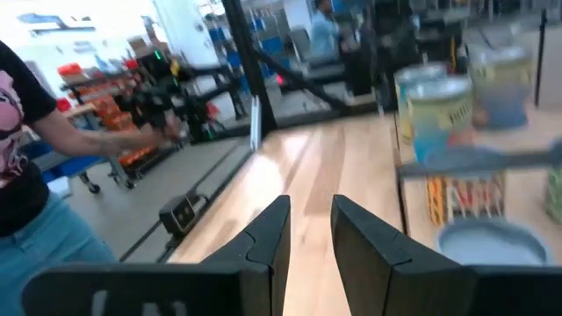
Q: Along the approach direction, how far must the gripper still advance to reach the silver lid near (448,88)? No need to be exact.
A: Around 9 in forward.
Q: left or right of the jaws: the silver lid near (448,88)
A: I'd say right.
